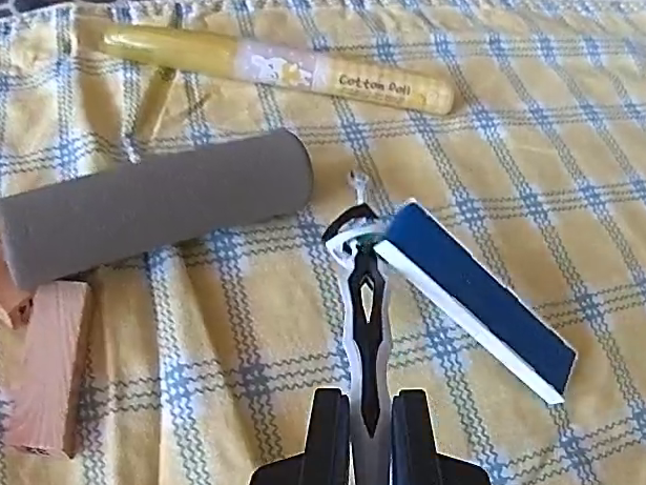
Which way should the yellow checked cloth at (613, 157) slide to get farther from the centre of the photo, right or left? right
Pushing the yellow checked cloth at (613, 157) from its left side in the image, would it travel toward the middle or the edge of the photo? the edge
